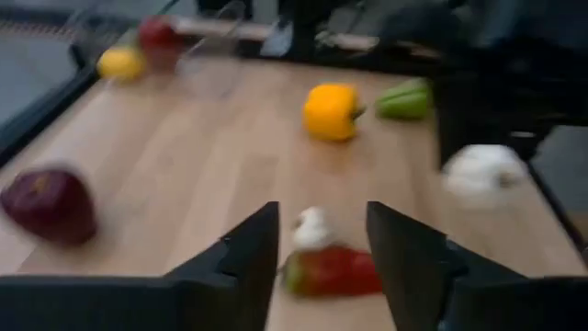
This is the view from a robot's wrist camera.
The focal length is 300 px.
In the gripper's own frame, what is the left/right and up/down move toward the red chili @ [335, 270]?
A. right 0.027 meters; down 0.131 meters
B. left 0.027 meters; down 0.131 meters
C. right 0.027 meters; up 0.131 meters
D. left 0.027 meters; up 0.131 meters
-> A
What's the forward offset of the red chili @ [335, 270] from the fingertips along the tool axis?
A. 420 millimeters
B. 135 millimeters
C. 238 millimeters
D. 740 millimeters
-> B
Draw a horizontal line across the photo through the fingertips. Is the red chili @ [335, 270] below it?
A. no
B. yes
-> B
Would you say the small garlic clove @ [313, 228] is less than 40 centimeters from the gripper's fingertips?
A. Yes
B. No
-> A
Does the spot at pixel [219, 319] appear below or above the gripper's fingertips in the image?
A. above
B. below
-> B
